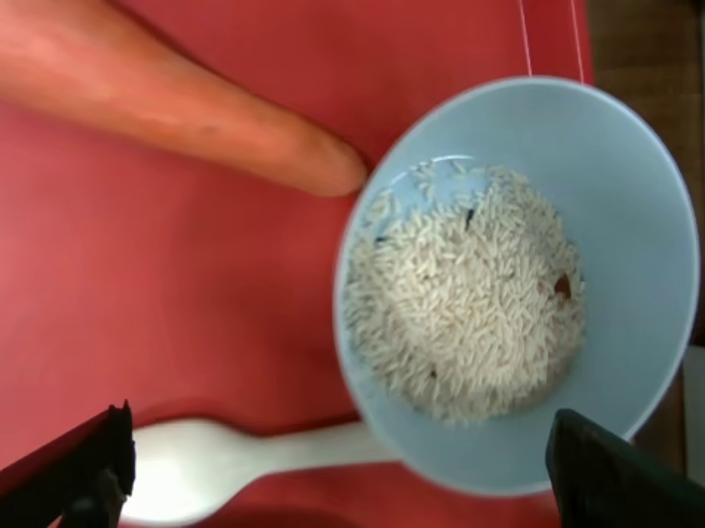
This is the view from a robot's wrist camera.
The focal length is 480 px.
pixel (x=185, y=377) z distance from camera	0.158 metres.
excess range of pixel (x=328, y=270) relative to pixel (x=96, y=50)	0.053 metres.
camera-to-pixel (x=269, y=197) distance	0.159 metres.
pixel (x=683, y=439) vs pixel (x=165, y=505) nearer	Pixel (x=165, y=505).
